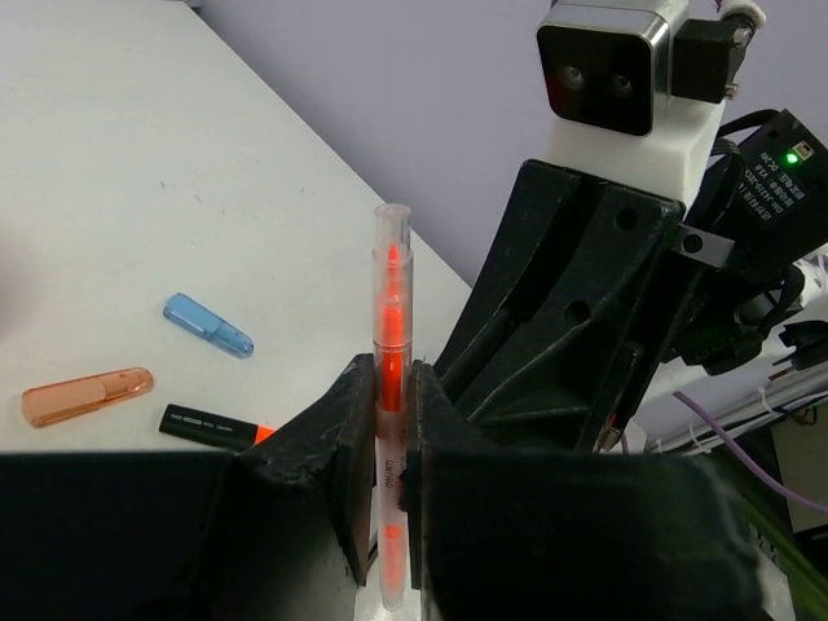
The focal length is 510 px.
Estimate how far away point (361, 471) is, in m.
0.108
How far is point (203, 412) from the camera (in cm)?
40.8
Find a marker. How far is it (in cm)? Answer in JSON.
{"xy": [49, 404], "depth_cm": 34.8}
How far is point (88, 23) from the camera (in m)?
0.613
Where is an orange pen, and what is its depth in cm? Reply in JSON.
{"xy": [392, 304], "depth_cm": 12.7}
